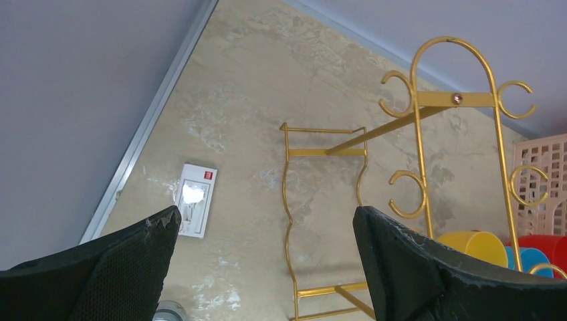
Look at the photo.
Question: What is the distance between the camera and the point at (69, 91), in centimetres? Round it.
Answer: 30 cm.

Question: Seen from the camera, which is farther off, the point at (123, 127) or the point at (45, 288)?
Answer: The point at (123, 127).

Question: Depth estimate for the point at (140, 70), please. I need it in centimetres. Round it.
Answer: 42 cm.

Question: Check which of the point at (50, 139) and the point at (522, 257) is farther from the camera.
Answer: The point at (522, 257).

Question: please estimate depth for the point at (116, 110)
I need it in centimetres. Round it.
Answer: 40 cm.

